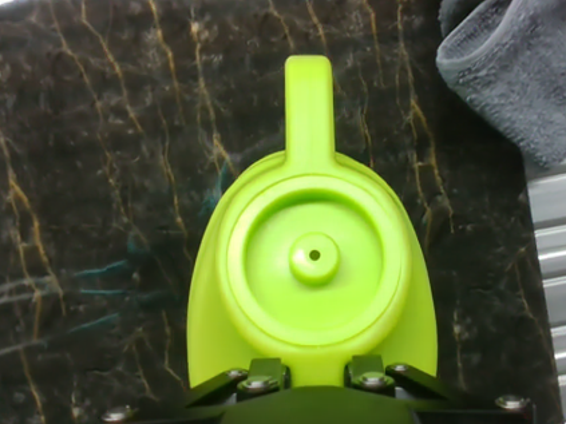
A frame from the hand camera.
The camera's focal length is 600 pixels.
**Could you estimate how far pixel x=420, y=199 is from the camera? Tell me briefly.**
44.4 cm.

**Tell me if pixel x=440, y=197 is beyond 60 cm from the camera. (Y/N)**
N

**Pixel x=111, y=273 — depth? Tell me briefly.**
Close to 45.4 cm.

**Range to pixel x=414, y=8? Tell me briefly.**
Close to 42.5 cm.

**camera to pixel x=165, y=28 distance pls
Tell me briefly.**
Maybe 42.9 cm.

